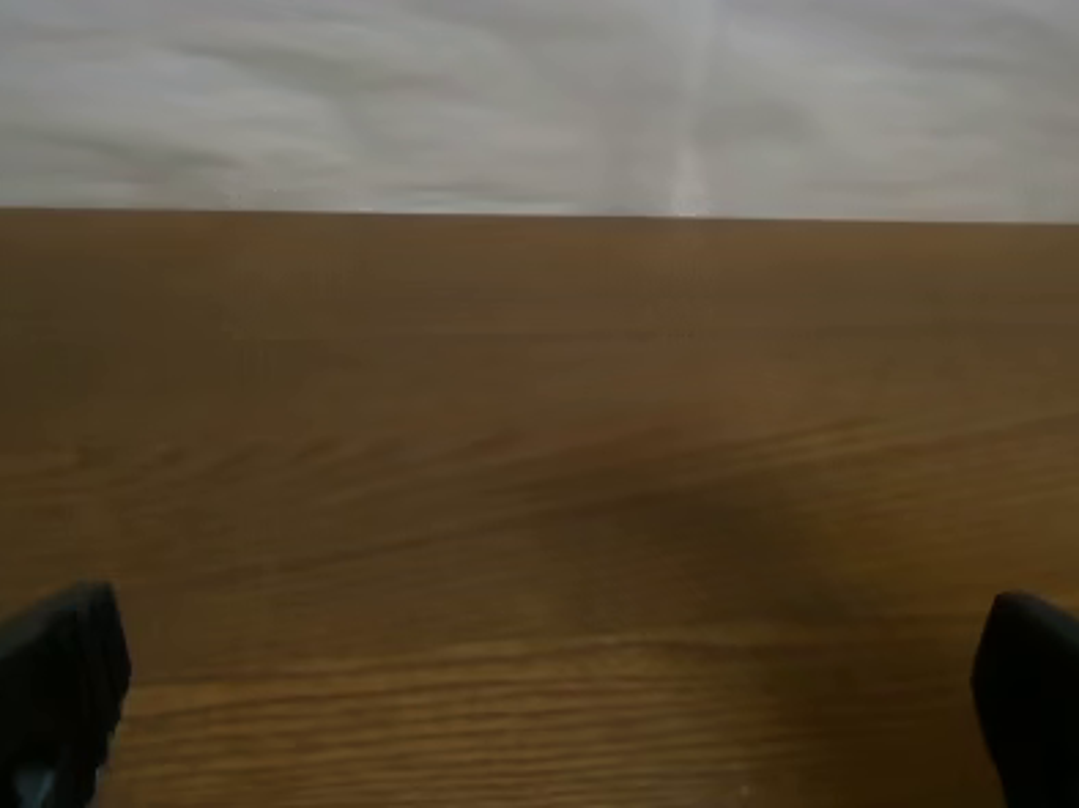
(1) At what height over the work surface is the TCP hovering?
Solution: approx. 18.2 centimetres
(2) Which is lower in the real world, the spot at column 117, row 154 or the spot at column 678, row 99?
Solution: the spot at column 117, row 154
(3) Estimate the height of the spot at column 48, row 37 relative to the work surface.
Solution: approx. 11.3 centimetres
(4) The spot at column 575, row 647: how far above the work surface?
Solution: approx. 0.0 centimetres
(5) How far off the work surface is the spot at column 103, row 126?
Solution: approx. 5.6 centimetres
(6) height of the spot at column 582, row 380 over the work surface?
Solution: approx. 0.0 centimetres
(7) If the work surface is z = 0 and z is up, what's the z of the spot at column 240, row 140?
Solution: approx. 4.9 centimetres
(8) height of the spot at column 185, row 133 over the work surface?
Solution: approx. 5.3 centimetres
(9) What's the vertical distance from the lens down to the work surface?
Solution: approx. 26.0 centimetres
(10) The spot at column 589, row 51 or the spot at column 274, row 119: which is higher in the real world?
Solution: the spot at column 589, row 51
